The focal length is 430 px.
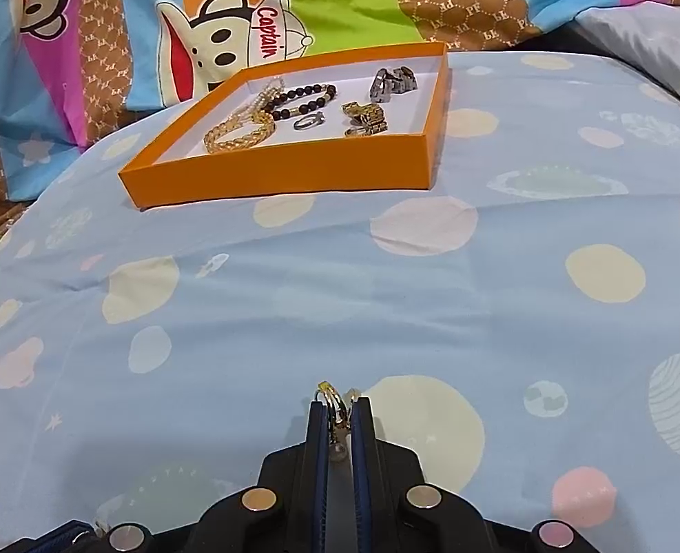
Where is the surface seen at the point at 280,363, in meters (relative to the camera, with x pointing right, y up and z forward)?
(-0.022, -0.032, 0.156)

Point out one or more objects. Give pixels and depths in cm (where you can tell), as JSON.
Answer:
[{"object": "dark bead bracelet", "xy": [304, 96]}, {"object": "orange box", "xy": [283, 176], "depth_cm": 23.5}, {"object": "gold chain", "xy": [238, 134]}, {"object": "gold hoop", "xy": [329, 397]}]

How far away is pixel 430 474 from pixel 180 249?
7.11 inches

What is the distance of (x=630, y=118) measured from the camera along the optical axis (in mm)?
236

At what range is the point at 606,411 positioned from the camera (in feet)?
0.360

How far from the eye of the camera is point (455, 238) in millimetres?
183

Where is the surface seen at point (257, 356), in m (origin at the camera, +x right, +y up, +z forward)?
(-0.032, -0.030, 0.161)

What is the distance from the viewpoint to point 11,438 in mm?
159

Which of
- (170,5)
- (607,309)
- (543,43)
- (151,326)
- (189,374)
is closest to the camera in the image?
(607,309)

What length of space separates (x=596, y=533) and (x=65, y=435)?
0.675 feet

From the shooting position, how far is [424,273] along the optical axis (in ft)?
0.565

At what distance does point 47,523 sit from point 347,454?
0.131m

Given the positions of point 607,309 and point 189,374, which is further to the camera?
point 189,374

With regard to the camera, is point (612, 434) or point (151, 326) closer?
point (612, 434)

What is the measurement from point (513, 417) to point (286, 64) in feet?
1.260

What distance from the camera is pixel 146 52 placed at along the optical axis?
513 millimetres

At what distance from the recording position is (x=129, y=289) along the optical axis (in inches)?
8.53

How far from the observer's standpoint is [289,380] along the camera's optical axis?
149mm
